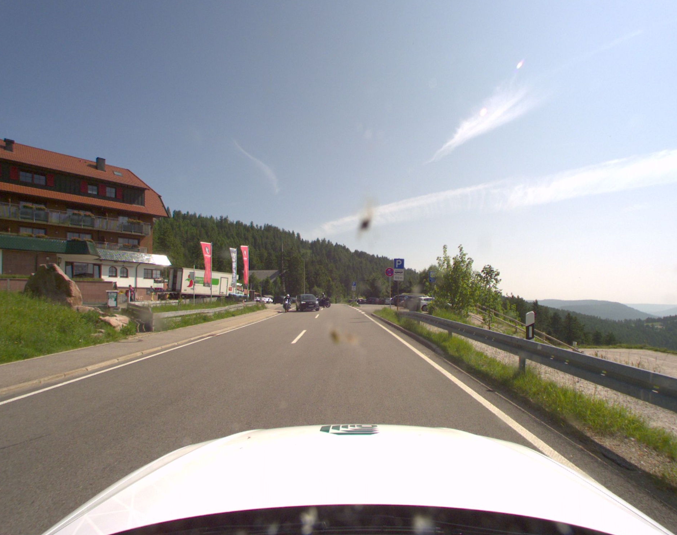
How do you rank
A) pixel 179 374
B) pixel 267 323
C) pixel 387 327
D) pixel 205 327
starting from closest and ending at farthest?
pixel 179 374 < pixel 387 327 < pixel 205 327 < pixel 267 323

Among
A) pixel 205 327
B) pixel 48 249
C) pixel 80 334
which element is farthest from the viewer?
pixel 48 249

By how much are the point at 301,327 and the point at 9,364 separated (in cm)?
1031

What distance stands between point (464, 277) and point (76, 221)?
151 ft

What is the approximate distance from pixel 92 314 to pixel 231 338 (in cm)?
488

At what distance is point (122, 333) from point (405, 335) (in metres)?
10.3

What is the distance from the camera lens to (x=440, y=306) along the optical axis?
21.0 meters

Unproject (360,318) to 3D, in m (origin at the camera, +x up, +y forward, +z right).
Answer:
(-3.14, 21.33, 1.44)

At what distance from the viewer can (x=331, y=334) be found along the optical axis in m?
13.1

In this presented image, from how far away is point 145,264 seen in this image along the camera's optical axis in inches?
1720

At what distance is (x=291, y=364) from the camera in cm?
753

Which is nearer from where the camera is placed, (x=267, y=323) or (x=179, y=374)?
(x=179, y=374)

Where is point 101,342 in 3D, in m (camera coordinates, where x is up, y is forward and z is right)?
(-2.31, 10.86, -7.33)

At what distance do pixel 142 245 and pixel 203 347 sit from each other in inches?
1599

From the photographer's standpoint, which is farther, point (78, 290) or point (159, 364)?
point (78, 290)

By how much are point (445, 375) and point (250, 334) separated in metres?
9.51

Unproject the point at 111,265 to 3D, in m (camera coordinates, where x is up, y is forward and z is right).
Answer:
(0.13, 40.94, -26.06)

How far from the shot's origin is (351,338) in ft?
38.3

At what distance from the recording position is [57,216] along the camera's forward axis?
38154mm

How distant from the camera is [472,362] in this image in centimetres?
712

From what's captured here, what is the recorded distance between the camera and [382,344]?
1028 cm

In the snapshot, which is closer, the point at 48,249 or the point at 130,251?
the point at 48,249

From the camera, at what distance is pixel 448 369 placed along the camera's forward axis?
266 inches
